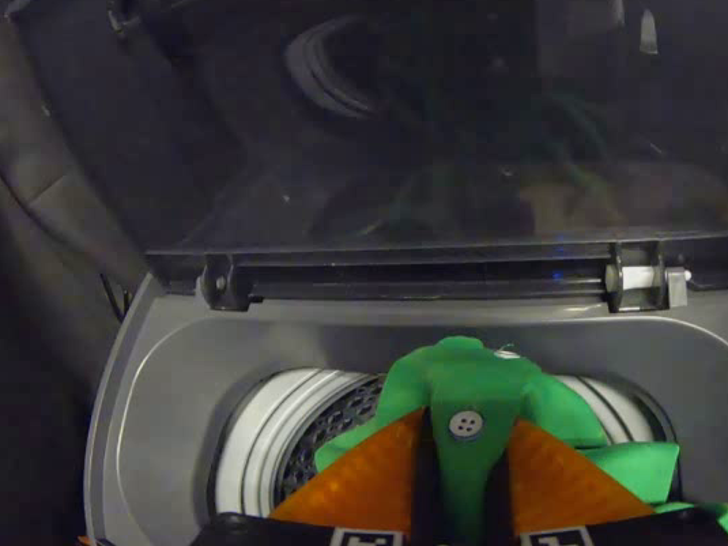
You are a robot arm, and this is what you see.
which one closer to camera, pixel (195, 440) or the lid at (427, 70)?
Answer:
lid at (427, 70)
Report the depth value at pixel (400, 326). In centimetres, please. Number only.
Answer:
24.1
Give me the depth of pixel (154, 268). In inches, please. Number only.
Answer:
11.9
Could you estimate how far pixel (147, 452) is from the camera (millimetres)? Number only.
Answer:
258
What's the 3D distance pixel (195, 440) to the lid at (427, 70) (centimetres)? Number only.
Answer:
29.8
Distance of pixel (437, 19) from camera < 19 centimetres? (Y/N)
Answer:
Y
